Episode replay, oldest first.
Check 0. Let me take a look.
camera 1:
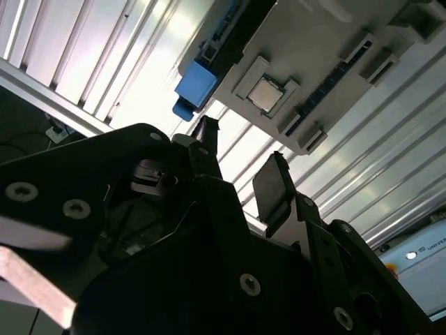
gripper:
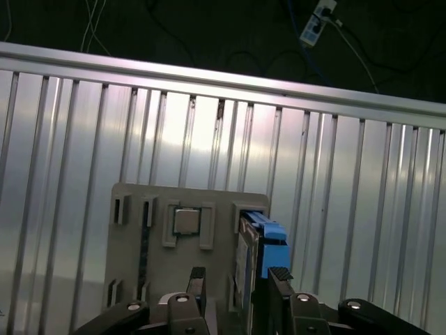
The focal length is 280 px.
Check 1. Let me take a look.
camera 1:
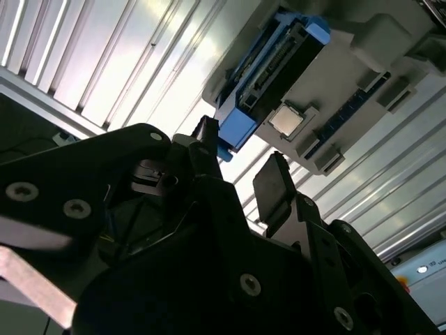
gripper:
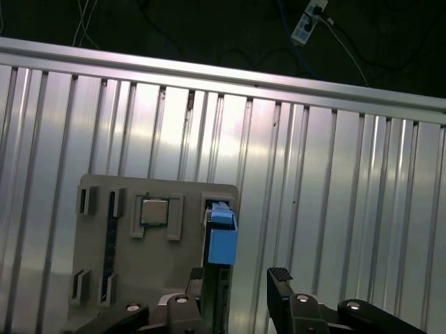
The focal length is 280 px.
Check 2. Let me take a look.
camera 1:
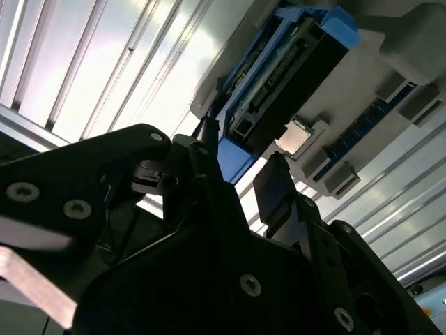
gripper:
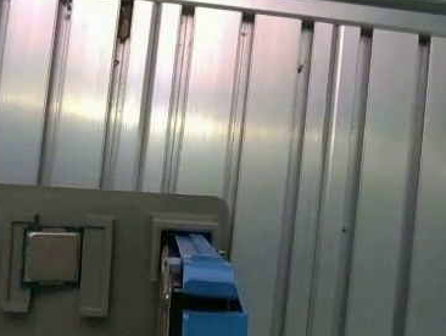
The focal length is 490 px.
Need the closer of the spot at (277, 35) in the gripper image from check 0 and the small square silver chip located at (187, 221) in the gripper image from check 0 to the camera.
the small square silver chip located at (187, 221) in the gripper image from check 0
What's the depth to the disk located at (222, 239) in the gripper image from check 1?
approx. 213 mm
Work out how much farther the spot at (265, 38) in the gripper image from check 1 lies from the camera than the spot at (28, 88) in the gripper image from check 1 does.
approx. 871 mm
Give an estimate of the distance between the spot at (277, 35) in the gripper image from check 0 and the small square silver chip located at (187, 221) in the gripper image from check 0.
approx. 1151 mm
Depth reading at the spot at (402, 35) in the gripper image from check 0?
approx. 1271 mm
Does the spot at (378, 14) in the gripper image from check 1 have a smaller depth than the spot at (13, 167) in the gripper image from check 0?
no
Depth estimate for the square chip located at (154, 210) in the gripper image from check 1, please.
approx. 352 mm
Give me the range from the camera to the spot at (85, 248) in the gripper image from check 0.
approx. 366 mm
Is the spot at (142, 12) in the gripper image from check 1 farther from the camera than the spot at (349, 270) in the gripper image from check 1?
yes
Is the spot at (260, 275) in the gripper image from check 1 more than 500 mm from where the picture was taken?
no
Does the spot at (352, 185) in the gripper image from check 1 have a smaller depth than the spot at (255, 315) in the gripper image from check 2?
no
